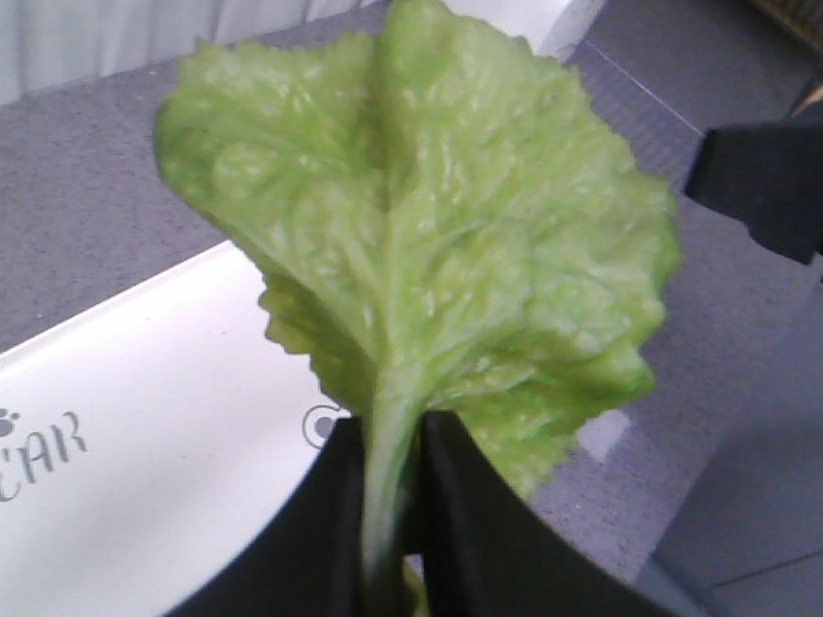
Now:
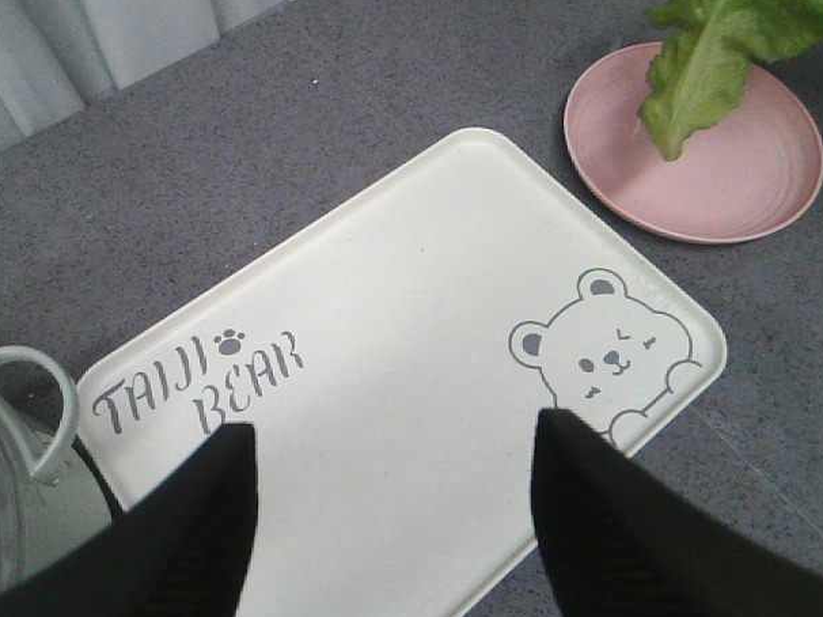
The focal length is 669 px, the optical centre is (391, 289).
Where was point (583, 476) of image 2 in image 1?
on the gripper
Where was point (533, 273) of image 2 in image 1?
hidden
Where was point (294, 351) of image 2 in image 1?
[79, 433]
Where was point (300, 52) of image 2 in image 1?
[106, 125]
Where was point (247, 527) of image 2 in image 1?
on the gripper
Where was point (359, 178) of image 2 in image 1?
[162, 258]
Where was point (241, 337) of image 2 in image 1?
[16, 417]
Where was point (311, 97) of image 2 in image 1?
[115, 171]
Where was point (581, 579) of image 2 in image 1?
on the gripper
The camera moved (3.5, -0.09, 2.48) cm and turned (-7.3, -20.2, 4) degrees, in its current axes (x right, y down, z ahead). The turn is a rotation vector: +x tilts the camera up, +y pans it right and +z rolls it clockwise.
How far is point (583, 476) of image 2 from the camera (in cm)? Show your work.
Same point in image 1: it moves with the camera, so can't triangulate
Depth ≈ 9.4 cm
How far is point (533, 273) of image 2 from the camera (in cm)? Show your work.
Same point in image 1: hidden, so can't triangulate
Depth ≈ 49.2 cm
